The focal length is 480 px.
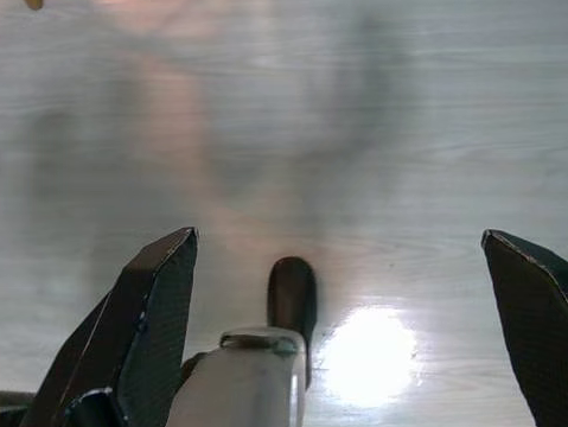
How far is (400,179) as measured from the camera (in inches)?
25.70

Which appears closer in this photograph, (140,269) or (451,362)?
(140,269)

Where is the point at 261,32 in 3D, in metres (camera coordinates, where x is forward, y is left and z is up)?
(0.706, 0.033, 0.272)

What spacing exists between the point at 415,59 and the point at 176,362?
65.3cm

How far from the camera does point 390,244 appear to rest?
0.65m

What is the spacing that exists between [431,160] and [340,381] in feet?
1.06

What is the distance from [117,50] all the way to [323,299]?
0.52m

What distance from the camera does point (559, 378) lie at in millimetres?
79

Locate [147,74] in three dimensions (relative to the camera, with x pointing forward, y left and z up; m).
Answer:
(0.767, 0.219, 0.225)

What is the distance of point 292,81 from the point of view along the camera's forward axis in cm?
69.1

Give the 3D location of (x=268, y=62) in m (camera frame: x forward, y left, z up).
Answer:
(0.701, 0.022, 0.225)

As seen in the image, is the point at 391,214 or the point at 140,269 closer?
the point at 140,269

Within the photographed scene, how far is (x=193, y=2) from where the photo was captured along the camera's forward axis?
736mm

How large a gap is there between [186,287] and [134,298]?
0.068 feet

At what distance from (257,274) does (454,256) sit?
10.75 inches

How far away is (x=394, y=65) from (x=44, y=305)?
2.067 ft

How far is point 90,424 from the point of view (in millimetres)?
69

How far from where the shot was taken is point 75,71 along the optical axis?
802 millimetres

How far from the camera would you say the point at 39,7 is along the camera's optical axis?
2.626 feet

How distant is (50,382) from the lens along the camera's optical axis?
0.07 meters
